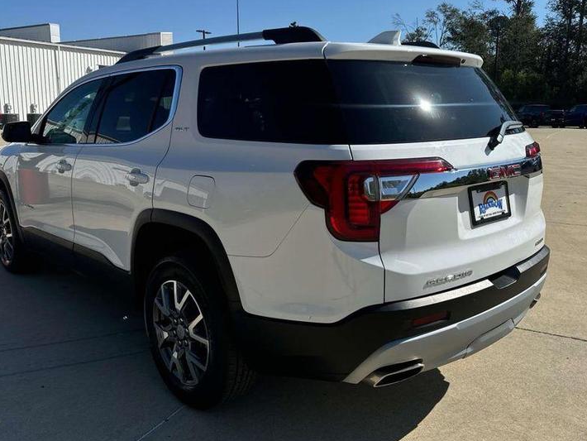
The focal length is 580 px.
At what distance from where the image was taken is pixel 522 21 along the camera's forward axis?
193 ft

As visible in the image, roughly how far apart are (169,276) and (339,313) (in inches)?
43.2

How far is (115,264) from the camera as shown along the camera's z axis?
3.62 metres

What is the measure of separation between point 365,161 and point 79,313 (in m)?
3.03

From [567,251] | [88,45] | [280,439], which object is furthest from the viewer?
[88,45]

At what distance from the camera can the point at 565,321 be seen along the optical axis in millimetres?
4269

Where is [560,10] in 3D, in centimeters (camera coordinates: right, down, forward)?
(2611, -2051, 5638)

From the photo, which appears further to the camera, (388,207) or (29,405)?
(29,405)

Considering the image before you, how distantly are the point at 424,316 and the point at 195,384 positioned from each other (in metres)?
1.29

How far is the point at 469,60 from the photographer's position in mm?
3147

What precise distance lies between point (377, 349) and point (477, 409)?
3.50ft

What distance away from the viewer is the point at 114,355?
3.75 metres

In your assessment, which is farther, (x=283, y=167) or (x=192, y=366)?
(x=192, y=366)

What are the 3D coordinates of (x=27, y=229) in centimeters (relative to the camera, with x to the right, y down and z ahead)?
(-222, 8, 479)

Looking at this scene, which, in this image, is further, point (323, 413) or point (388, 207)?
point (323, 413)

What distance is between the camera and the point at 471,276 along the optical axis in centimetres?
264

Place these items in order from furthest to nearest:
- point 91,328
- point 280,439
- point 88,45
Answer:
point 88,45 → point 91,328 → point 280,439

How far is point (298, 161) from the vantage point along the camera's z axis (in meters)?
2.41

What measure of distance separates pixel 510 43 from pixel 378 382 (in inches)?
2478

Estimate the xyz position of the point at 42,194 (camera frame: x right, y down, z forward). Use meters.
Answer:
(-1.94, -0.20, 4.44)

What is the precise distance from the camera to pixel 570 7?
182 feet

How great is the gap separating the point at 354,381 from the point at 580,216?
6596 mm

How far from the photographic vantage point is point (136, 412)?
10.1 ft
